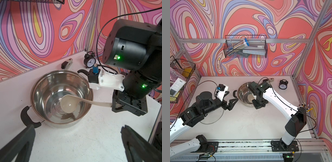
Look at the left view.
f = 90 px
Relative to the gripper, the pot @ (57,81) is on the left.
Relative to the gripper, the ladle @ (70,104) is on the left.
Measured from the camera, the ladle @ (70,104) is 0.391 metres away.
